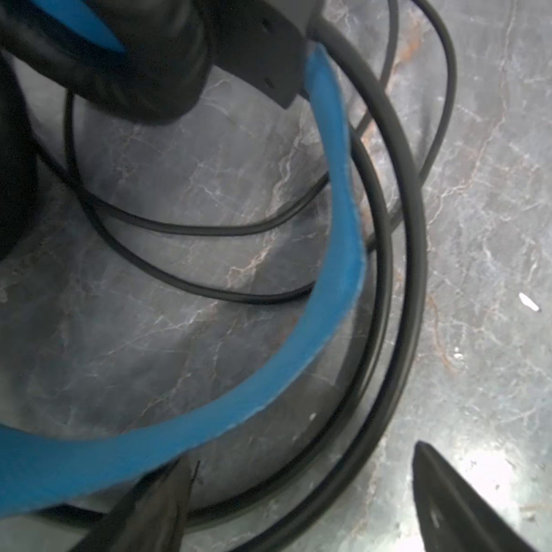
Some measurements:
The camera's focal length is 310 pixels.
remaining stroke from the gripper tips to the big earcup located at 161,62 ... 0.050 m
the big earcup located at 161,62 left or right of hand ... left
vertical aim offset for the big earcup located at 161,62, gripper frame ... up: 0.101 m
